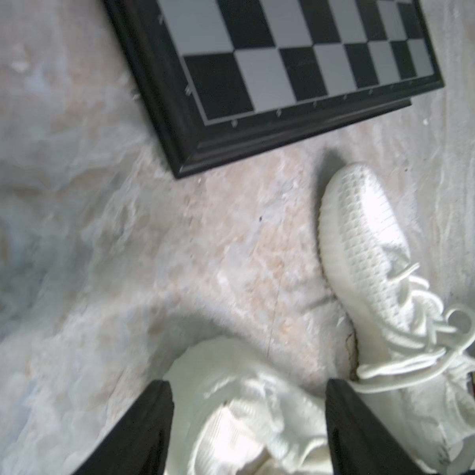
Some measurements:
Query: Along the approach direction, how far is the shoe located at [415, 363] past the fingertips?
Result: About 6.9 centimeters
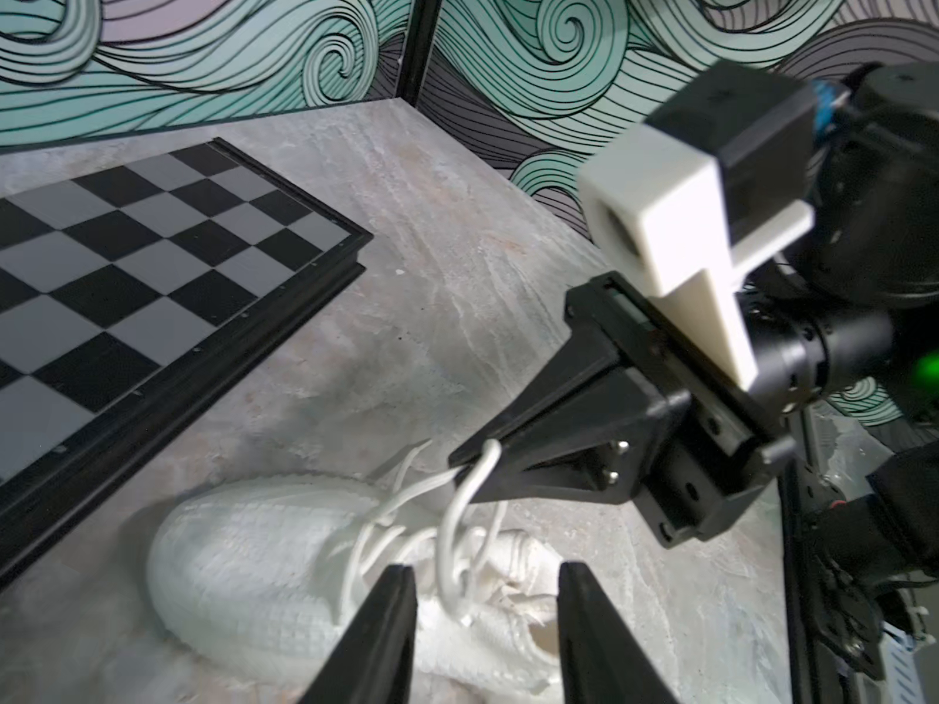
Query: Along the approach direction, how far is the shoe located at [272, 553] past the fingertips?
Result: About 7.2 centimeters
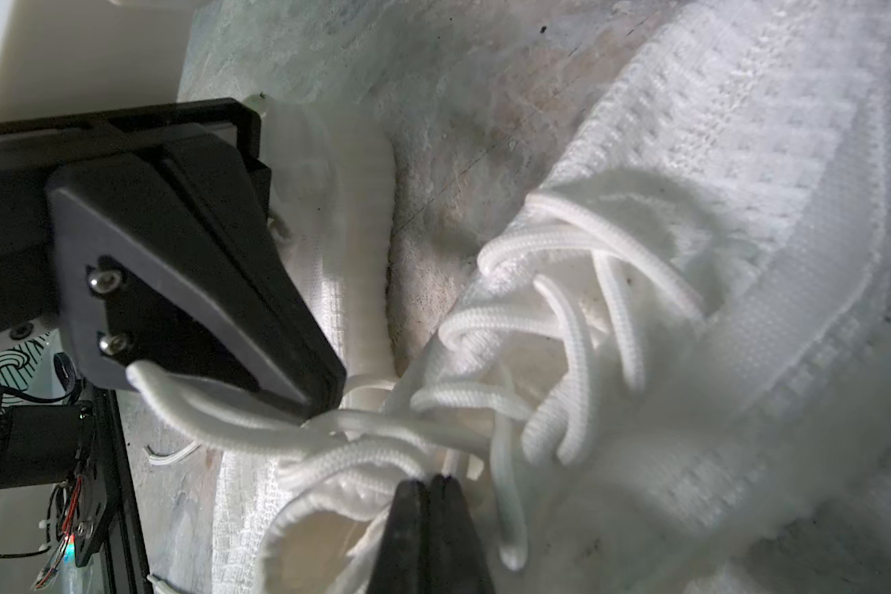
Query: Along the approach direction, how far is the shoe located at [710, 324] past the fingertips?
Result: About 1.5 centimeters
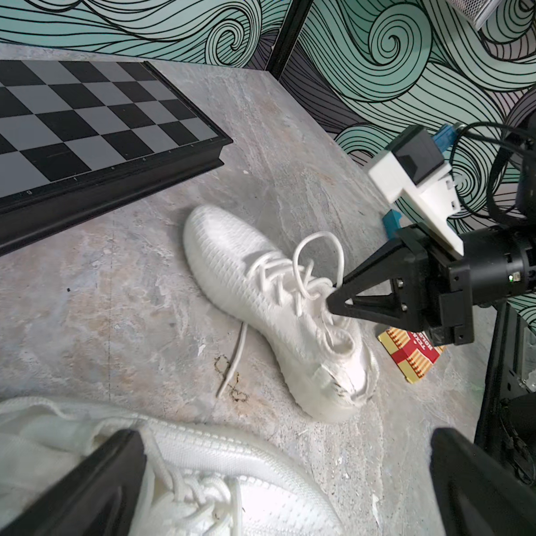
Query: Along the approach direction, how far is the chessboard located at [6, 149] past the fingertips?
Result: About 18.7 centimeters
